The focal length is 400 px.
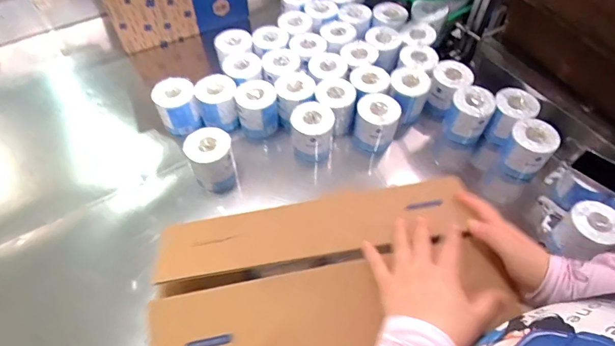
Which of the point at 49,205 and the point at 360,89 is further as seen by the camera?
the point at 49,205

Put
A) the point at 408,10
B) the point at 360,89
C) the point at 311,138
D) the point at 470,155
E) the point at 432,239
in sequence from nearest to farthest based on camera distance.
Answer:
the point at 432,239 → the point at 311,138 → the point at 360,89 → the point at 470,155 → the point at 408,10

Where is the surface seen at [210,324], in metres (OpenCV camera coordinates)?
(-0.103, 0.160, 0.423)

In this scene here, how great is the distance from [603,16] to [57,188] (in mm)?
1766

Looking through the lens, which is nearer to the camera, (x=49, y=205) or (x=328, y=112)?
(x=328, y=112)

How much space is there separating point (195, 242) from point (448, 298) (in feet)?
0.968

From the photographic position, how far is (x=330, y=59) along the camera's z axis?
1.094m

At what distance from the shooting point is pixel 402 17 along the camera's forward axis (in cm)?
129.1

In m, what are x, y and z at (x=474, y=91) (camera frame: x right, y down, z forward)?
(0.446, -0.217, 1.069)

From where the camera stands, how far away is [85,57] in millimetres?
1393

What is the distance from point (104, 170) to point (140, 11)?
0.702m

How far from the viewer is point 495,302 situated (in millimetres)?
417

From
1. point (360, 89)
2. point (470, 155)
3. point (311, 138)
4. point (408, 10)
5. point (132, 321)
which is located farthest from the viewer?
point (408, 10)

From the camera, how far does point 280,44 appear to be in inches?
44.73

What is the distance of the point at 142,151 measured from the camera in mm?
1602

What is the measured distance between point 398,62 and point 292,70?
30.3cm

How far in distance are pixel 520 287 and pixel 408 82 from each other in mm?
740

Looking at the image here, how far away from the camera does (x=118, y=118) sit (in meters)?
1.536

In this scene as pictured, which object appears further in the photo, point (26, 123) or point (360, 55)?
point (26, 123)

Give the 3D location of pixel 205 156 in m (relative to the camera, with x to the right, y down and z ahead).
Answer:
(-0.224, -0.035, 0.880)

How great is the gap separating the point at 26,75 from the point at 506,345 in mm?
1586

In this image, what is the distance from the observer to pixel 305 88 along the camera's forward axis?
102.4 centimetres

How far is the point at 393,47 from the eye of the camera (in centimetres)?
117.4
